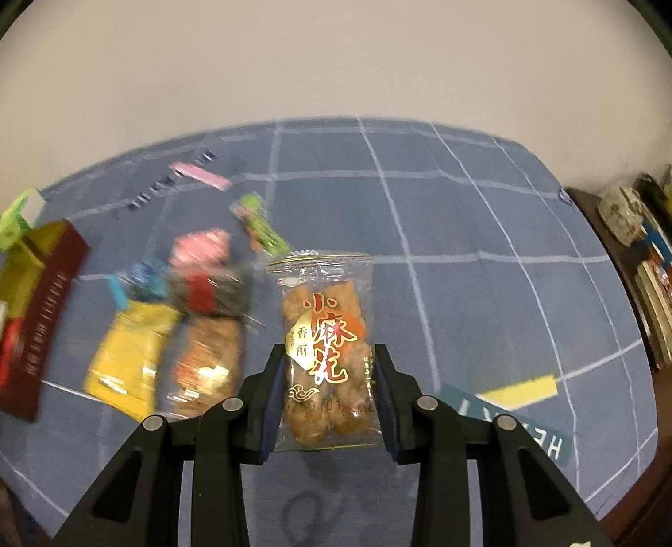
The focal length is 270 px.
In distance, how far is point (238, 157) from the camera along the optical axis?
1.048ft

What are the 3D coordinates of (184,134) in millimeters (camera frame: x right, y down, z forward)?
(-263, -247, 379)

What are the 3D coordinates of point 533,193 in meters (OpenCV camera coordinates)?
(0.286, -0.117, 0.306)

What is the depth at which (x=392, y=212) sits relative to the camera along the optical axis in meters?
0.260

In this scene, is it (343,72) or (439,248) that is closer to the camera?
(439,248)

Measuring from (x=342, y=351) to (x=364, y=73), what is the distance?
41.1 centimetres

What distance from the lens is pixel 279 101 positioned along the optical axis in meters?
0.365

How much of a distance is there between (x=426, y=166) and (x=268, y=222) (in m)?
0.211

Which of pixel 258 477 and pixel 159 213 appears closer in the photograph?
pixel 258 477

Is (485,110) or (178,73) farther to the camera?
(485,110)

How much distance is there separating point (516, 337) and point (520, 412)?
6.3 centimetres

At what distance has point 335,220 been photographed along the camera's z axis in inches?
9.89

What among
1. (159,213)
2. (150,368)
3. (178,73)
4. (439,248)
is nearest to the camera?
(150,368)

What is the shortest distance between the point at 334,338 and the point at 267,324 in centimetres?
9.5

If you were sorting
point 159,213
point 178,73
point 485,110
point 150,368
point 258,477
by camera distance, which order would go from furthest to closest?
1. point 485,110
2. point 178,73
3. point 159,213
4. point 150,368
5. point 258,477

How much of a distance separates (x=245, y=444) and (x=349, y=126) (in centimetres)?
41.4

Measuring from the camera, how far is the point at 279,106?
371 mm

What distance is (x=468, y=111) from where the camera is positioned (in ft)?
1.233

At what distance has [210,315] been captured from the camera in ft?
0.571

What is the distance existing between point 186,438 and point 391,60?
1.549 feet

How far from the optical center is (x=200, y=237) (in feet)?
0.676

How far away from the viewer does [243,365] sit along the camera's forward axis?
17.1 centimetres

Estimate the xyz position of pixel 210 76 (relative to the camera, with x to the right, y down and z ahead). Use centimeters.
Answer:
(-19.3, -31.1, 31.0)
